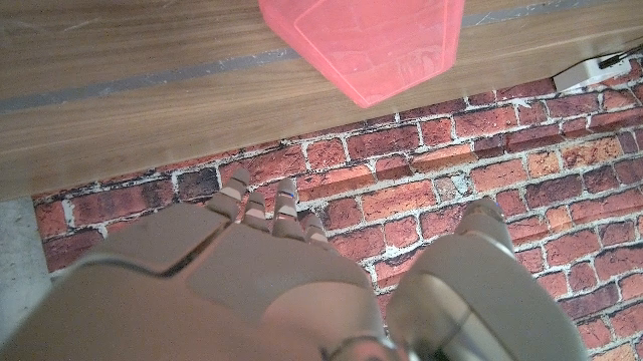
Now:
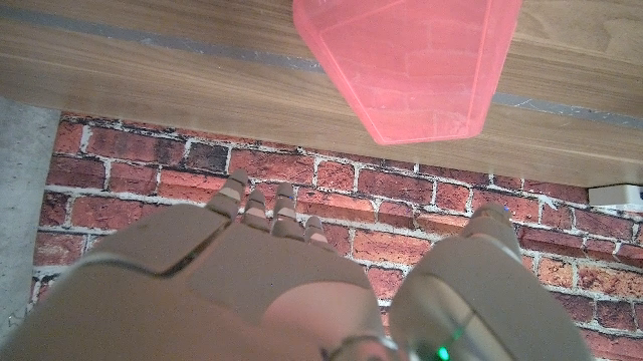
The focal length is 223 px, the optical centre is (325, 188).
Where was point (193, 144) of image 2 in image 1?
[179, 177]
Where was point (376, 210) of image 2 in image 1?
[373, 170]
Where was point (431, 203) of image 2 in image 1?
[420, 144]
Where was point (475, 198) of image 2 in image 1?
[458, 124]
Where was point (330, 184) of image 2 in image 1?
[323, 163]
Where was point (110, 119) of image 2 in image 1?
[85, 185]
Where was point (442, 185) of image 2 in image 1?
[425, 124]
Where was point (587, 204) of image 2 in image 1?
[555, 91]
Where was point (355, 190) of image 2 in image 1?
[348, 159]
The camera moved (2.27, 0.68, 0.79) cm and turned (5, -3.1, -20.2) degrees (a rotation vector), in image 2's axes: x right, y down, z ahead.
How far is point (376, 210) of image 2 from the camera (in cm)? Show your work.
Match in image 1: (373, 170)
Lens distortion: small
Corrected for the turn = (373, 170) rotated by (-5, 3.1, 20.2) degrees = (385, 209)
Disparity in x = 385 − 376 = 9 px, too small to triangulate
Depth ≈ 49.9 cm
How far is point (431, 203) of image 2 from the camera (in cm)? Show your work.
Match in image 1: (420, 144)
Lens distortion: small
Corrected for the turn = (420, 144) rotated by (-5, 3.1, 20.2) degrees = (440, 201)
Disparity in x = 440 − 431 = 9 px, too small to triangulate
Depth ≈ 51.9 cm
